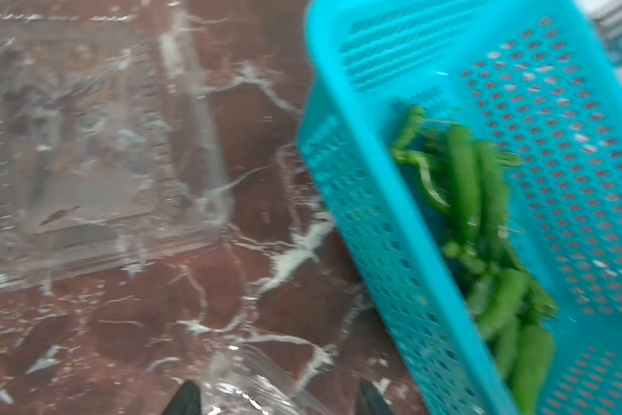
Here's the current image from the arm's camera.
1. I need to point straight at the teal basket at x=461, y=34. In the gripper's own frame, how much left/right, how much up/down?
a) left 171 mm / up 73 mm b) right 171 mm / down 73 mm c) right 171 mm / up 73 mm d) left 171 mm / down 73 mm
c)
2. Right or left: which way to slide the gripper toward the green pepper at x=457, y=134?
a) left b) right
b)
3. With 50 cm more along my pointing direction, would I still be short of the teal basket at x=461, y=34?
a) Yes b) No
b)
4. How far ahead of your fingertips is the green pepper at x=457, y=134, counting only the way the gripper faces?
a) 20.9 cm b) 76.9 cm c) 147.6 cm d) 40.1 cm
a)
